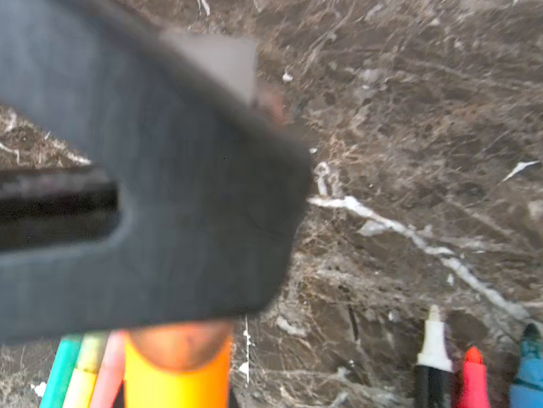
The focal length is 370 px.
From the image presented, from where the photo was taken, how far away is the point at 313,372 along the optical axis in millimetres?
207

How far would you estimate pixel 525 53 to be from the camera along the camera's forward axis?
0.26 m

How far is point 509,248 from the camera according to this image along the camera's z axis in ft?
0.72

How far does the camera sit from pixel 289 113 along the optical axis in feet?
0.85

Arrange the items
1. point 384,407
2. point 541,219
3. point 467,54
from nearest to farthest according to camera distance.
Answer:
point 384,407, point 541,219, point 467,54

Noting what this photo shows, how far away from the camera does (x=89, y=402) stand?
198mm

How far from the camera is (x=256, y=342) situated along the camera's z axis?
0.699ft

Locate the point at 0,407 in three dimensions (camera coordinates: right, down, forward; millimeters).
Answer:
(-174, 125, 210)

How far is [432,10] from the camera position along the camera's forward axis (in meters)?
0.27

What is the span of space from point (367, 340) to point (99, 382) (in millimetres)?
148

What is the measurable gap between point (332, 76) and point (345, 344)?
0.514 ft

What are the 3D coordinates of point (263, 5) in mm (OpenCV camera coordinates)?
(-8, -145, 294)

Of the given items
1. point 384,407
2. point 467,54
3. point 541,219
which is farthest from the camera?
point 467,54

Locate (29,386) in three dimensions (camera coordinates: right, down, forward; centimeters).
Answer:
(-15.5, 11.1, 21.4)

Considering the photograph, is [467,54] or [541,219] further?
[467,54]

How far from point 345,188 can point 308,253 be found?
4.3cm

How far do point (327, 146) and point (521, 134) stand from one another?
0.10 metres

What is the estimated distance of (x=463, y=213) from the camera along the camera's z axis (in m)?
0.23

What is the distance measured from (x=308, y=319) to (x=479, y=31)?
194mm

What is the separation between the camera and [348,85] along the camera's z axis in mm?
261

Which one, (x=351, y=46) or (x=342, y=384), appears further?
(x=351, y=46)

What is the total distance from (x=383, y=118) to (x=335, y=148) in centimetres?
3.3
